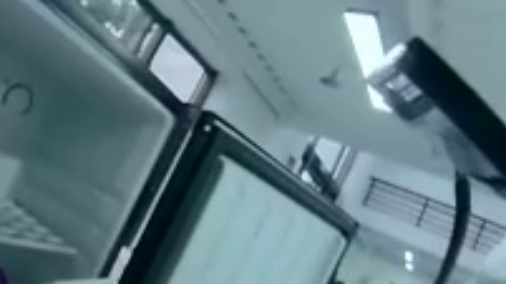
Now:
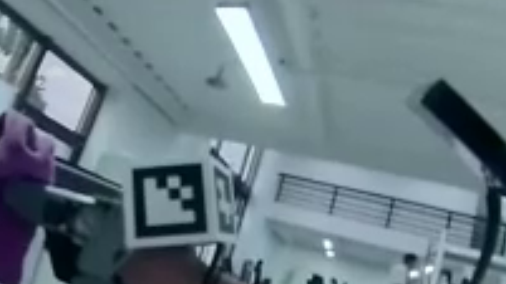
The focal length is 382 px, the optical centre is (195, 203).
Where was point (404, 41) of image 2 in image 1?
out of view
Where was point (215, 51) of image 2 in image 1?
[335, 53]
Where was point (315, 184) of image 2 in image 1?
[406, 193]
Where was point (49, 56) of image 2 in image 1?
[168, 38]
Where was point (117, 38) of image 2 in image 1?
[234, 27]
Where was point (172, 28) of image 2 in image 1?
[291, 24]
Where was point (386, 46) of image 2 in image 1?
[504, 68]
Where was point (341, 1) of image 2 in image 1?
[465, 18]
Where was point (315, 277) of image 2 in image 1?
out of view
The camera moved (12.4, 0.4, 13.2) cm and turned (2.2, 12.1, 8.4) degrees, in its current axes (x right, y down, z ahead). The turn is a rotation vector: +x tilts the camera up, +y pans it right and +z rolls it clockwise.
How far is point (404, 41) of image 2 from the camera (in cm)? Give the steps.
Same point in image 1: out of view, so can't triangulate
Depth by eye ~ 215.0 cm
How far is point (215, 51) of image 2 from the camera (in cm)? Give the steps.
Same point in image 1: (335, 53)
Lens distortion: too large to triangulate
Depth by eye ~ 306.0 cm
